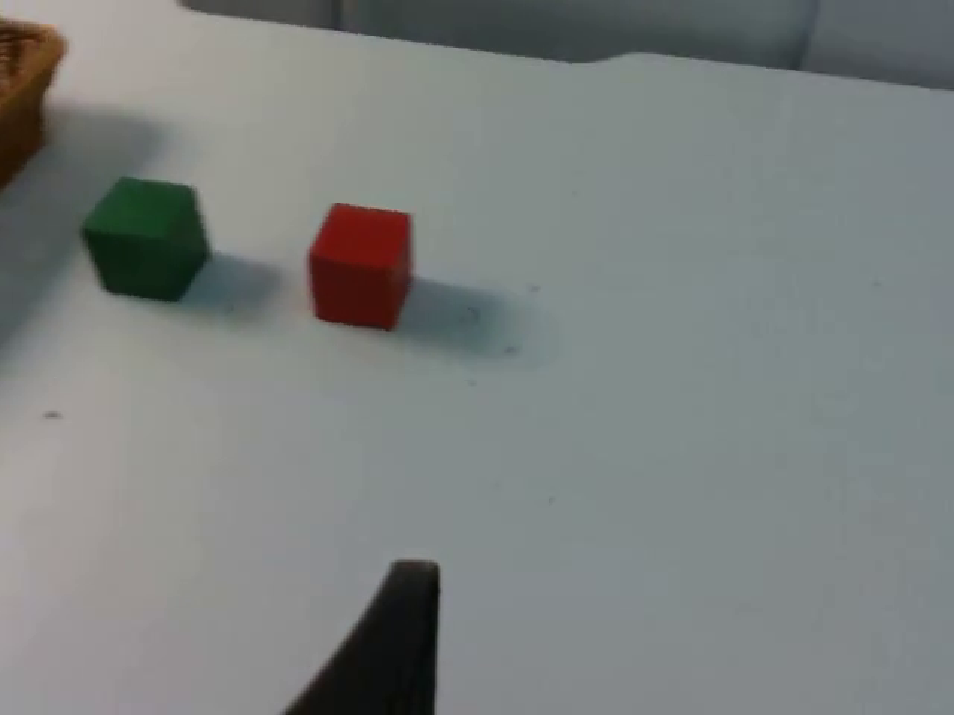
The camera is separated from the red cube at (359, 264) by 50.6 centimeters.
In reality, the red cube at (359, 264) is 6.2 centimeters wide.
